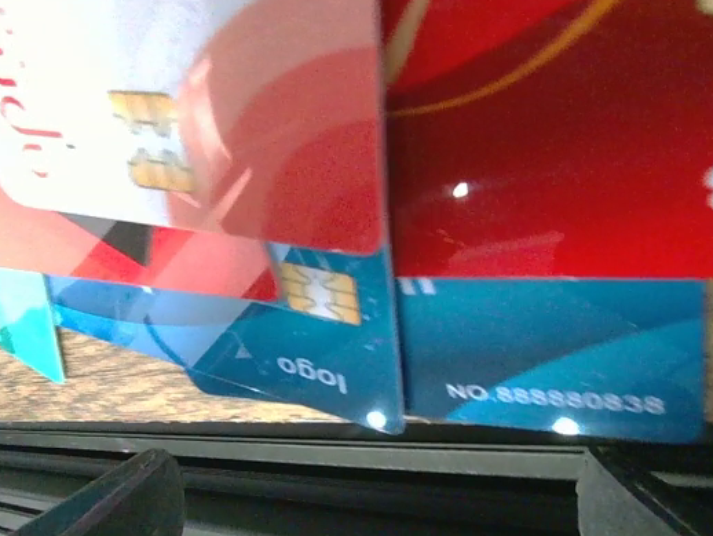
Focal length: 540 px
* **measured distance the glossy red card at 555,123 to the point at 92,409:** 5 inches
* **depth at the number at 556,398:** 3 inches
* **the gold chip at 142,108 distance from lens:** 2 inches
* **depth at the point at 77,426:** 7 inches
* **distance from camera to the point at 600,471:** 3 inches
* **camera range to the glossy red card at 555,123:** 2 inches
